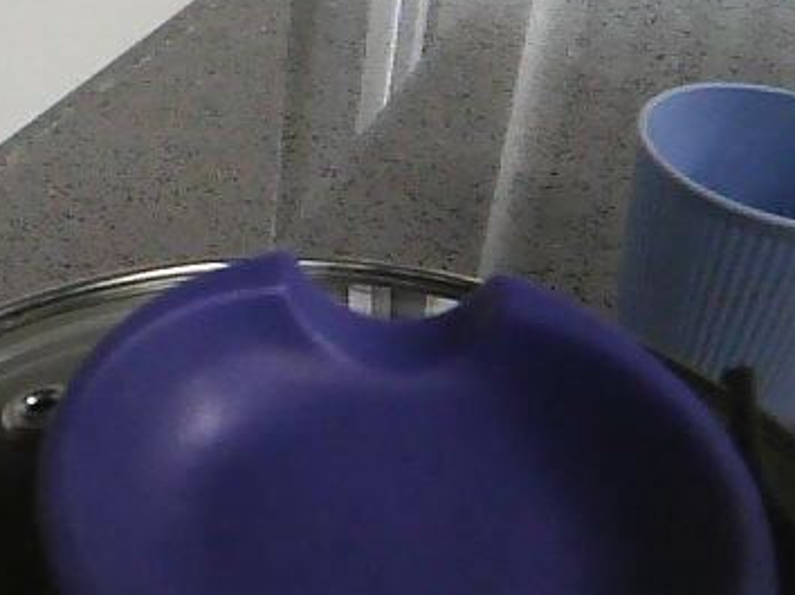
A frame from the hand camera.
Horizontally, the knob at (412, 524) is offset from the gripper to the right.
